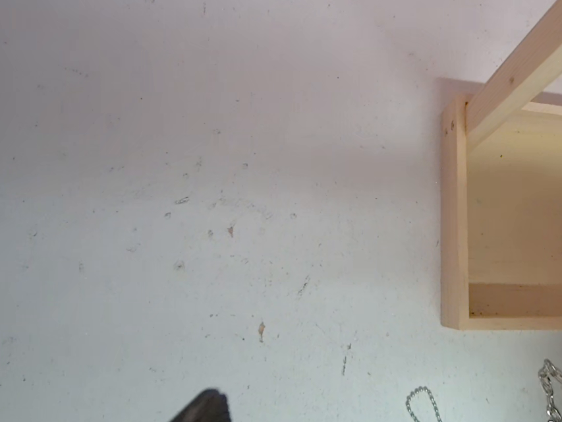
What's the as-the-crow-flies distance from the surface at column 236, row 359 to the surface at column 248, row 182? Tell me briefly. About 0.104 m, straight-line.
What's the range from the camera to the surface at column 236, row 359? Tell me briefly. 0.299 m from the camera.
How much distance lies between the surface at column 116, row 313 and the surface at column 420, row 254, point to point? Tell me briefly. 0.188 m
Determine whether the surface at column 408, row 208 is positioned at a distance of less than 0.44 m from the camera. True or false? True
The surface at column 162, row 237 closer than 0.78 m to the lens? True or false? True
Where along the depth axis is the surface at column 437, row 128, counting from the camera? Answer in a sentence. It's about 0.318 m away.
